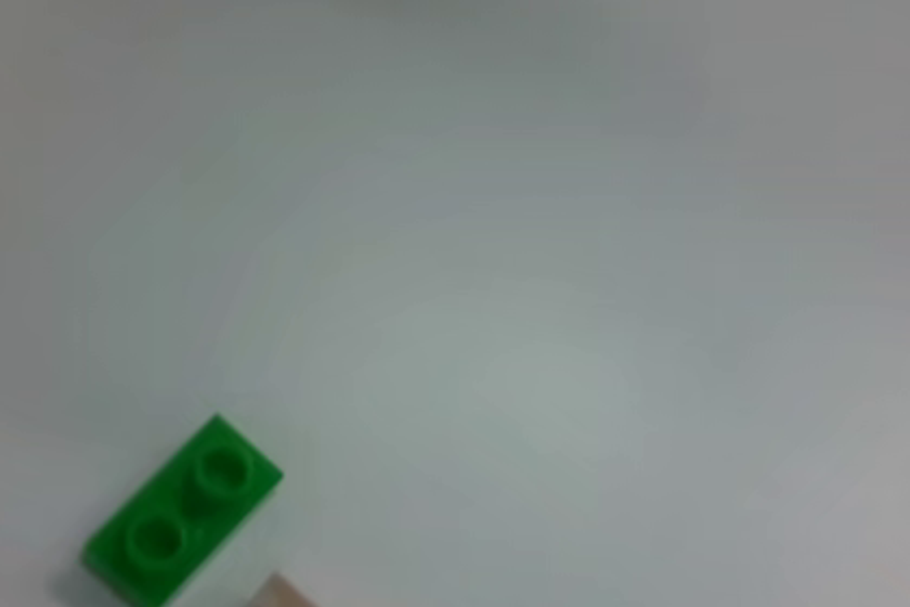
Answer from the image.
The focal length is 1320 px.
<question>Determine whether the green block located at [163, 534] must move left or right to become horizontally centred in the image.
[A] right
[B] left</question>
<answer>[A]</answer>
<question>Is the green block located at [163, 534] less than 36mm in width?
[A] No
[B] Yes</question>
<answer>[B]</answer>
